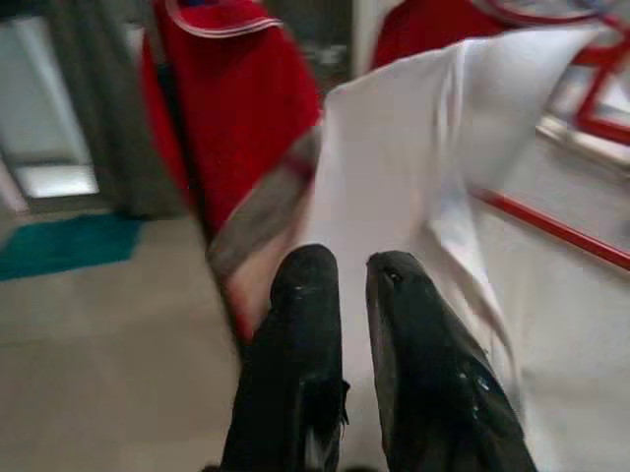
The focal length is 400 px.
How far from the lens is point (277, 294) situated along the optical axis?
0.077 metres

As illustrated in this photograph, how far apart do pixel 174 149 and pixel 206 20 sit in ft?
0.667

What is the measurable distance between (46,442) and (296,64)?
940 millimetres

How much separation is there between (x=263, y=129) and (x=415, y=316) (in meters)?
0.483

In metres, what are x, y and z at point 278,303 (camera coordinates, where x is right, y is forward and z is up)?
(-0.007, 0.073, -0.012)

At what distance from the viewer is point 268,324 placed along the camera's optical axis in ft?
0.240

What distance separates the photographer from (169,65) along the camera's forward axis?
0.535m

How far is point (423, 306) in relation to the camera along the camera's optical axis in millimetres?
70

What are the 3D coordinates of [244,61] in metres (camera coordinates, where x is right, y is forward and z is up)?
(-0.089, 0.486, 0.211)

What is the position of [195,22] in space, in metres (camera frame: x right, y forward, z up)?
(-0.147, 0.483, 0.257)

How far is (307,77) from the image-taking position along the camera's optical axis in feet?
1.532

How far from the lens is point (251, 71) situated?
19.20 inches

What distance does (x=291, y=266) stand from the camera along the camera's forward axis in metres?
0.080

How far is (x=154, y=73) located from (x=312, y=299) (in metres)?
0.569

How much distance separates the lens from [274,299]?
78 millimetres

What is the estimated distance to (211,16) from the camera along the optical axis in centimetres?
47.7
